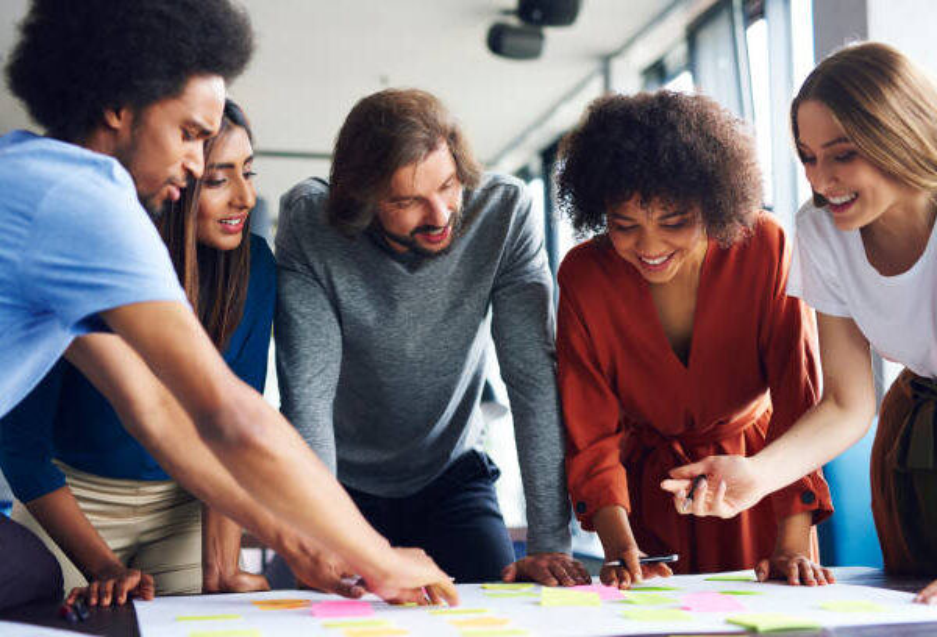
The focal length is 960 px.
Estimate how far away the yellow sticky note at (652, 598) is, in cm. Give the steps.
Endpoints: (623, 600), (675, 600)
True span ≈ 7.0 cm
Span in the image = 675 - 623 = 52 px
Depth = focal length * true span / span in the image = 960 * 7.0 / 52 = 129.2 cm
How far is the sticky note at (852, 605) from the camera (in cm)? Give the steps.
Endpoints: (820, 606), (883, 606)
True span ≈ 7.8 cm
Span in the image = 883 - 820 = 63 px
Depth = focal length * true span / span in the image = 960 * 7.8 / 63 = 118.9 cm
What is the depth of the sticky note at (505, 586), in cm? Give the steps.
Endpoints: (481, 587), (534, 587)
True span ≈ 7.8 cm
Span in the image = 534 - 481 = 53 px
Depth = focal length * true span / span in the image = 960 * 7.8 / 53 = 141.3 cm
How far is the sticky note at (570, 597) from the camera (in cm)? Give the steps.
Endpoints: (539, 598), (600, 598)
True span ≈ 8.1 cm
Span in the image = 600 - 539 = 61 px
Depth = focal length * true span / span in the image = 960 * 8.1 / 61 = 127.5 cm
